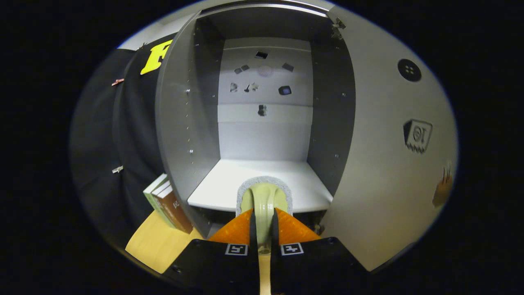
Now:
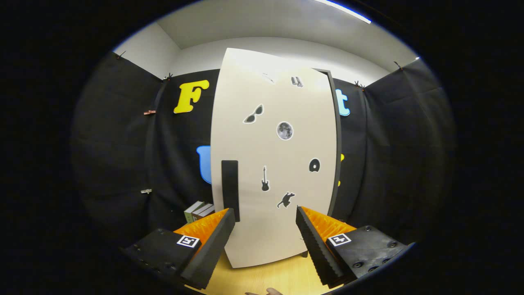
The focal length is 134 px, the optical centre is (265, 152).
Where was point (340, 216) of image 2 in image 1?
hidden
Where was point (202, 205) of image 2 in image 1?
[166, 180]
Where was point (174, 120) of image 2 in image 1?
[140, 82]
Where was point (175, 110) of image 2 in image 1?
[142, 71]
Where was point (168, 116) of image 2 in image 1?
[135, 80]
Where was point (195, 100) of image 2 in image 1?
[163, 56]
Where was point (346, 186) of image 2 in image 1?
hidden
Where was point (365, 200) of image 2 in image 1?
hidden
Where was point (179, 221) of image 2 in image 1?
hidden
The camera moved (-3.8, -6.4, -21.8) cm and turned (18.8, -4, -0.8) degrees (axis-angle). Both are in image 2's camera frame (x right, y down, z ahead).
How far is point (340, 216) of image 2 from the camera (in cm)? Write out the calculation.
Match in image 1: hidden, so can't triangulate
Depth ~ 90.1 cm
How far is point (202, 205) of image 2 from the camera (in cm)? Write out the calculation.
Match in image 1: (166, 180)
Lens distortion: too large to triangulate
Depth ~ 59.1 cm
